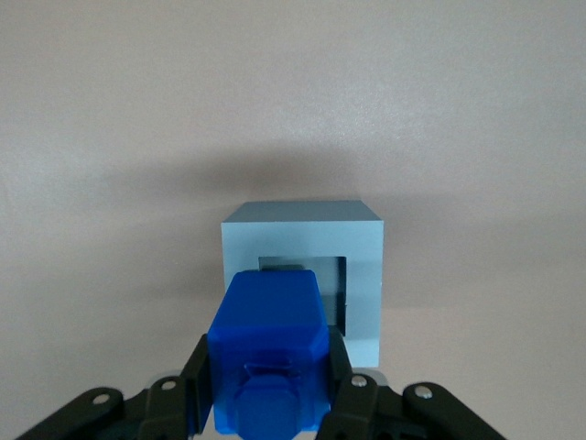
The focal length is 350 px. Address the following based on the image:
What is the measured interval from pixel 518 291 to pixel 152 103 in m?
0.326

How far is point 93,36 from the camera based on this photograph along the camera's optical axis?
255 mm

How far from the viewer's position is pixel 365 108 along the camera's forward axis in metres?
0.261

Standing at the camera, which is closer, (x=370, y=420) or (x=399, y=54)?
(x=370, y=420)

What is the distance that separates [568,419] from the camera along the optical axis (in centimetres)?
30.9

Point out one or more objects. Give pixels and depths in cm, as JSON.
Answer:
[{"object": "table", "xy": [110, 137], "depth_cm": 26.9}]

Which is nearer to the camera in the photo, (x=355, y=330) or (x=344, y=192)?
(x=355, y=330)

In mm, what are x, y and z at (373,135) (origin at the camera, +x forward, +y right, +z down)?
(265, 57, -64)

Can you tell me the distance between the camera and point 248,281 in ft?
0.611

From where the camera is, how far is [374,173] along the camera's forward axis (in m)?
0.270

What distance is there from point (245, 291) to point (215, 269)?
123mm

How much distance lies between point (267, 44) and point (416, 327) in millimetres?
252

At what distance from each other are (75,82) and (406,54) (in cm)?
24.5

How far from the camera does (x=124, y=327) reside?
300mm

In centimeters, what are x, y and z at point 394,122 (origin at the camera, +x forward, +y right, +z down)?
(26.3, 7.2, -7.3)

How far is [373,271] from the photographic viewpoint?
203 mm

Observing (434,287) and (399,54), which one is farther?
(434,287)

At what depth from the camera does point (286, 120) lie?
10.39 inches
